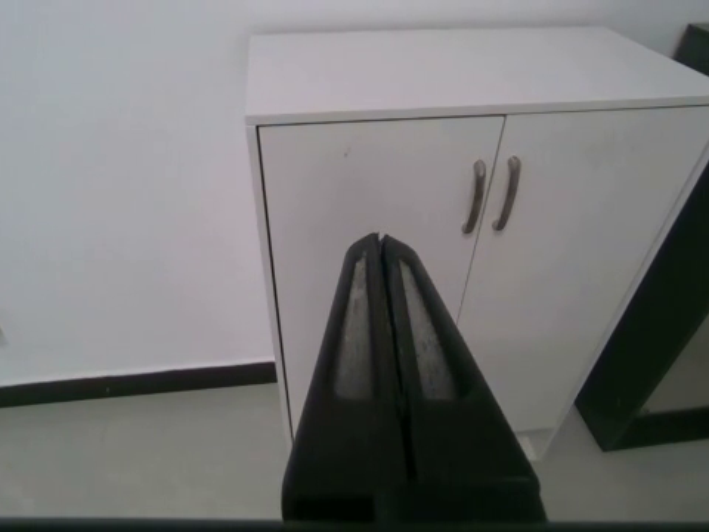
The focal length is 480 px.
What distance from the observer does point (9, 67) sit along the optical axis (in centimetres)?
60.1

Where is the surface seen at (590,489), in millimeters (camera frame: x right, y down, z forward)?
(459, 436, 943)

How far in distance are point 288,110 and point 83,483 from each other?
863mm

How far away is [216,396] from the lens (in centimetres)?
103.4

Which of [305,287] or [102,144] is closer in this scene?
[305,287]

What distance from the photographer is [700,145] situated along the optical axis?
519 millimetres

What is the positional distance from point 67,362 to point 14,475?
22.7 cm

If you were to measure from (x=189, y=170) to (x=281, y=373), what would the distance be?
33.7 centimetres

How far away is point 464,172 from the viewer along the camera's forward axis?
48.6 cm

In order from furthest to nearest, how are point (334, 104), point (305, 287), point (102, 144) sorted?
point (102, 144) → point (305, 287) → point (334, 104)

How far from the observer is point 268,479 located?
918 millimetres

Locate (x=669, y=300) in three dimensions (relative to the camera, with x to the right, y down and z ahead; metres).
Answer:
(0.498, 0.055, 0.772)

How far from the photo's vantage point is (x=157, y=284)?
2.820 feet

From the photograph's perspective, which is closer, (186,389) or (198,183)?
(198,183)

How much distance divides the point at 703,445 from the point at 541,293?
2.326 ft

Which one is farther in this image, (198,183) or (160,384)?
(160,384)

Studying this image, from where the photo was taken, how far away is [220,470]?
92.6 cm

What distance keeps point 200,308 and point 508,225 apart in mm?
607

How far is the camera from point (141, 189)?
734mm

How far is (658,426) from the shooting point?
0.955m

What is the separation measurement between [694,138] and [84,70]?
72.3 cm

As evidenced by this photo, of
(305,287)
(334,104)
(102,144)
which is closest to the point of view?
(334,104)

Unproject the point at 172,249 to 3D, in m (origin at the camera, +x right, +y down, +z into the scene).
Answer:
(-0.309, -0.029, 0.813)
